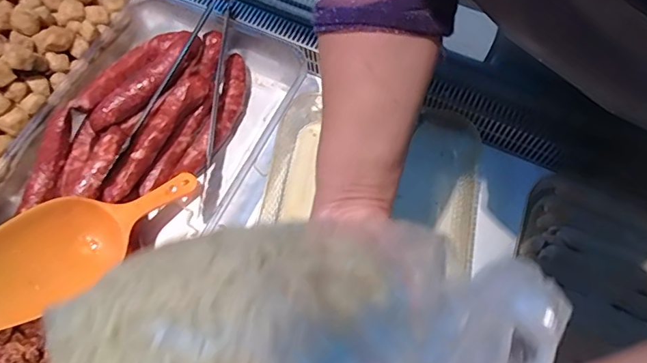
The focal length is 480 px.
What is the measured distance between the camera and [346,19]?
35.3 cm

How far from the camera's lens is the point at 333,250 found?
28.0 cm

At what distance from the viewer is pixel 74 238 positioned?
56.5cm

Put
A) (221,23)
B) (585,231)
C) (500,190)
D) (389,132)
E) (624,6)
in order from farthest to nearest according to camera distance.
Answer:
(221,23)
(500,190)
(585,231)
(389,132)
(624,6)

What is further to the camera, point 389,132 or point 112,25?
point 112,25

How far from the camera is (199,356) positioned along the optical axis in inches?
7.49

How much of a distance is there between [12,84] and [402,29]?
52.0 centimetres

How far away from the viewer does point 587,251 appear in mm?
531

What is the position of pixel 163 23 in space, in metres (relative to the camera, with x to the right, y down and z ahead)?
(-0.241, -0.238, 0.723)

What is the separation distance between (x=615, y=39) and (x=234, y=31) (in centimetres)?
55.3

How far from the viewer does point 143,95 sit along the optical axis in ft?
2.112

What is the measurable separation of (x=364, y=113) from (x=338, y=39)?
2.36 inches

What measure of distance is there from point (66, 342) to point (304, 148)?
0.460 metres

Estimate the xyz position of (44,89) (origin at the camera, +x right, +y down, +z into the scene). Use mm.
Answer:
(-367, -122, 637)

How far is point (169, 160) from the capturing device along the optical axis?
62.9cm

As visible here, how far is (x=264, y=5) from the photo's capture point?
662mm

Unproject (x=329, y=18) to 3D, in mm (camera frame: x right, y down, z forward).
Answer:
(5, -123, 360)

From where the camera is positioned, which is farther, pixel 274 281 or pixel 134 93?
pixel 134 93

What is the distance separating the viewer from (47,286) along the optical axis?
543 mm

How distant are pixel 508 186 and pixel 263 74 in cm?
37.6

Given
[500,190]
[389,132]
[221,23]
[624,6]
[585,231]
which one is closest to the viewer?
[624,6]

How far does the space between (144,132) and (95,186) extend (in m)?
0.087

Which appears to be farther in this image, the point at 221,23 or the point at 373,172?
the point at 221,23
